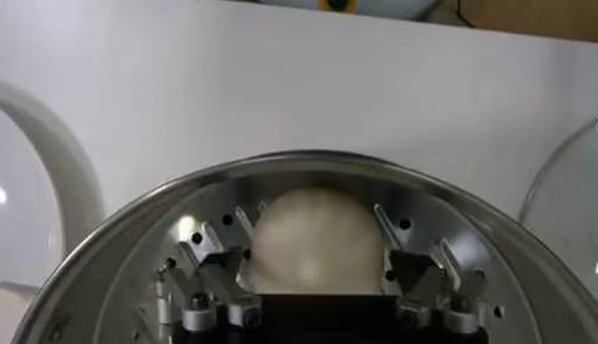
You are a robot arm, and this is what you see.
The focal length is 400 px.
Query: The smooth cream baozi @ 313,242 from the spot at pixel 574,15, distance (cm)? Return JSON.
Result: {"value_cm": 115.3}
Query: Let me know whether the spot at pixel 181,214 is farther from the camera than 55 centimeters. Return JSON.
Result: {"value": false}
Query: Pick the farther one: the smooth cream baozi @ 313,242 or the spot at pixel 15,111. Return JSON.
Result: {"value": "spot at pixel 15,111"}
